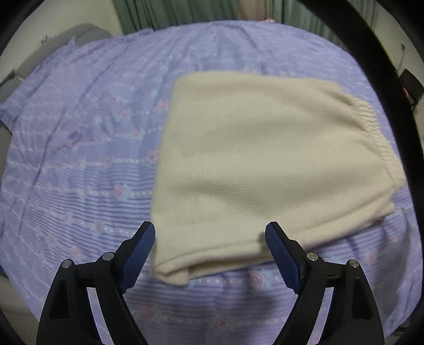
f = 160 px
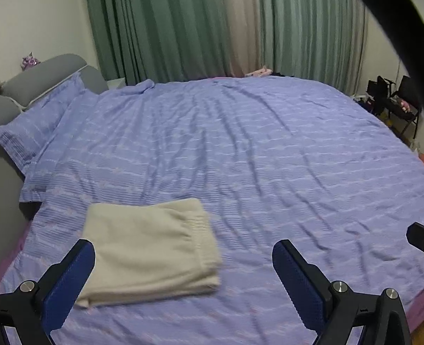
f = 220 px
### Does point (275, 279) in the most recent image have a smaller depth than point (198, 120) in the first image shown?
No.

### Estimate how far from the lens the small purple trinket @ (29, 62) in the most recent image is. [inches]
33.0 inches.

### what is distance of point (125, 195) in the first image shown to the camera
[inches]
7.4 inches.

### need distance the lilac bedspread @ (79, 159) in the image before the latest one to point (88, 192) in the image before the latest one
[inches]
3.3 inches.

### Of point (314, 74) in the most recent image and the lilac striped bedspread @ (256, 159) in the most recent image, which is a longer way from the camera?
Point (314, 74) in the most recent image.

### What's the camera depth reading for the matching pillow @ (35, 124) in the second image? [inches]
23.6 inches.

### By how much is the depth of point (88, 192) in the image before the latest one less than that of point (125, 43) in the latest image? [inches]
62.5 inches.

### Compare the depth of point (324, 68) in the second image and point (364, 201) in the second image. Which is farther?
Point (324, 68) in the second image.

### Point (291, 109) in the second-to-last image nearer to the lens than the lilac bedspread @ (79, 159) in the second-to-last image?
Yes.

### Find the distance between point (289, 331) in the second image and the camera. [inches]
12.2 inches.

